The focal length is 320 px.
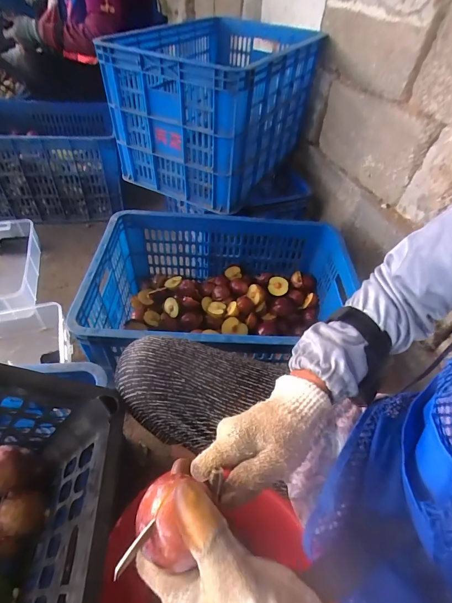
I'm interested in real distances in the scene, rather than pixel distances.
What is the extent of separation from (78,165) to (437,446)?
1.237 metres

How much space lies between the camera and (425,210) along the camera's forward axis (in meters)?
0.680

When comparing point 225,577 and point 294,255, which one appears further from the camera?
point 294,255

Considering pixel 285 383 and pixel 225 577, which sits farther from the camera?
pixel 285 383

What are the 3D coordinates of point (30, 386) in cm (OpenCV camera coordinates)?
(-20.4, 8.9, 33.2)

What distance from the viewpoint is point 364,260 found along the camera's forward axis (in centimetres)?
91.8

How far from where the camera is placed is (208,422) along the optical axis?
355 millimetres

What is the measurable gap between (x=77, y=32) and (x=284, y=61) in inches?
37.90

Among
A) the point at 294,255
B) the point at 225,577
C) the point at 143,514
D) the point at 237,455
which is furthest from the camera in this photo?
the point at 294,255

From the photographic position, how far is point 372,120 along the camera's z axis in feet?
2.541

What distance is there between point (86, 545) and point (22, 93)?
171.5 cm

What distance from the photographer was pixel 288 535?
0.468m

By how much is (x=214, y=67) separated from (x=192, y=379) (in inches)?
21.85

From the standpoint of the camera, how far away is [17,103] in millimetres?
1288

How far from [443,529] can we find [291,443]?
0.104 m

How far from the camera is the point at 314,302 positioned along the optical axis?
82.2 cm

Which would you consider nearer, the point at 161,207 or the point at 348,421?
the point at 348,421

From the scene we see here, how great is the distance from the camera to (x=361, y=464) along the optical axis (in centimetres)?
33.9

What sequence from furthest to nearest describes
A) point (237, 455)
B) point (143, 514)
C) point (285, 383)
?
1. point (285, 383)
2. point (237, 455)
3. point (143, 514)

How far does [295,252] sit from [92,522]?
70.5cm

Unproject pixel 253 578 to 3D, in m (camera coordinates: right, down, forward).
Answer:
(0.015, 0.148, 0.169)

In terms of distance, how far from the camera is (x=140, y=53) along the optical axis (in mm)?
634

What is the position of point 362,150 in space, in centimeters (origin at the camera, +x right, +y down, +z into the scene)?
(34.5, -38.3, 80.5)
